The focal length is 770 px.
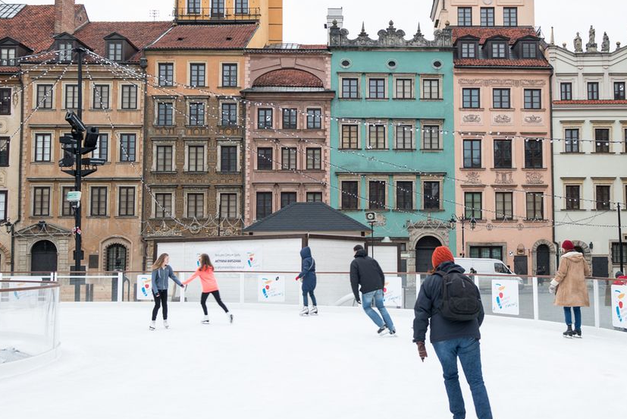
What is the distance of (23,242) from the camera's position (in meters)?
46.2

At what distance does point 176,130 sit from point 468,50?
1888cm

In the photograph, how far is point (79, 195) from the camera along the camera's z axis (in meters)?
23.8

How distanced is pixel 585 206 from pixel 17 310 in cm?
4072

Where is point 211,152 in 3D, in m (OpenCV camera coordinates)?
(-6.20, -3.47, 46.73)

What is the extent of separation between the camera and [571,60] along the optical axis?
47179mm

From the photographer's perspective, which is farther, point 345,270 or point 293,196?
point 293,196

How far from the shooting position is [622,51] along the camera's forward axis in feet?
154

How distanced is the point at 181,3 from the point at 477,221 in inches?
972

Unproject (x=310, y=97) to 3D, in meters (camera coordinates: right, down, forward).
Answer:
(-0.18, -6.76, 46.44)

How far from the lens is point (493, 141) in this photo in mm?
46754

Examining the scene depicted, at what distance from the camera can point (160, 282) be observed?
16.3m

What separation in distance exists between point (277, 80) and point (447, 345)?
135ft

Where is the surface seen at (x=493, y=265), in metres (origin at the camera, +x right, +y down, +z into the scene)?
(9.51, 2.94, 40.40)

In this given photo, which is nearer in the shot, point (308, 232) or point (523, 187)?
point (308, 232)

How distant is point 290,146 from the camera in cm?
4668

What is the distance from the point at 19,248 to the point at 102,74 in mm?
11571

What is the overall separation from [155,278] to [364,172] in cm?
3123

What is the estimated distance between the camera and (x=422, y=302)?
701 cm

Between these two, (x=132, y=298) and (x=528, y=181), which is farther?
(x=528, y=181)

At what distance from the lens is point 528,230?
151ft
